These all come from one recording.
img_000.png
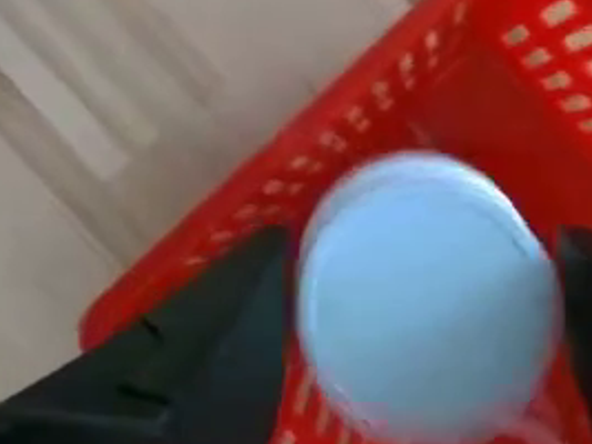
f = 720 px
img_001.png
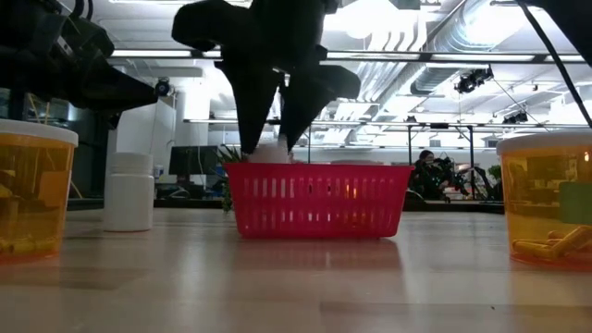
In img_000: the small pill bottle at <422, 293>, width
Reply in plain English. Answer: Just about 36 mm.
